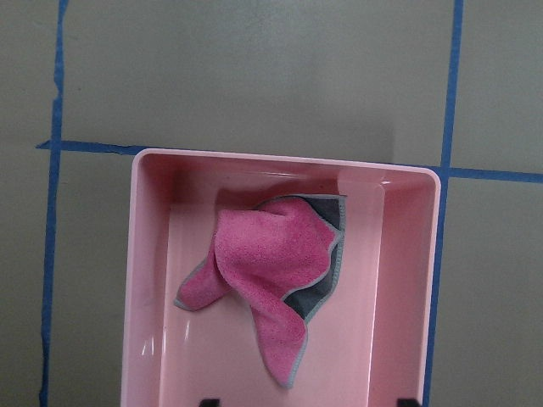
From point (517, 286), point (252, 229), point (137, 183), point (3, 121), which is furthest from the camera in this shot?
point (517, 286)

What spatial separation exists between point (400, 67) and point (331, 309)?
26.7 centimetres

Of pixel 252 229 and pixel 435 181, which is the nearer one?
pixel 435 181

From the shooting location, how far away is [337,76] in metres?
0.41

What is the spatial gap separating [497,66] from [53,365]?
0.56 metres

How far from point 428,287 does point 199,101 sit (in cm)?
27.8

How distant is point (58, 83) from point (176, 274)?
22.5cm

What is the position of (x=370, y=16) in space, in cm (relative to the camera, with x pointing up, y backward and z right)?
(19.5, -41.1, 10.2)

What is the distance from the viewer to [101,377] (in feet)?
1.33

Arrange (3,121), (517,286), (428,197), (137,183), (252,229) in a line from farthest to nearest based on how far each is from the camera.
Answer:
(517,286), (3,121), (252,229), (428,197), (137,183)

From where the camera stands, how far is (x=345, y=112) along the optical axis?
413 mm

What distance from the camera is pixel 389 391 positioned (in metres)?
0.38

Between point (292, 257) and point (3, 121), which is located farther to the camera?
point (3, 121)

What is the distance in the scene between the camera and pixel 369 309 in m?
0.42

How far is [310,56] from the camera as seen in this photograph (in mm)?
408

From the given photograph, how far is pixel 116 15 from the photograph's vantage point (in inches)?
15.51

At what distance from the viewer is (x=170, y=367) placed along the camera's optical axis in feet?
1.34

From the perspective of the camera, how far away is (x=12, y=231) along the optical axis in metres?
0.40

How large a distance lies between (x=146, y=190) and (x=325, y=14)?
10.15 inches

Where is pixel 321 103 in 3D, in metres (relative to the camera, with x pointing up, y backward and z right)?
(0.104, -0.411, 0.052)

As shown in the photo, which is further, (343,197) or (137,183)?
(343,197)

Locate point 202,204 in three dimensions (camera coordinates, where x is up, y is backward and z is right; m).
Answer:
(-0.003, -0.405, -0.072)

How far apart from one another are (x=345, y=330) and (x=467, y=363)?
14.4 cm
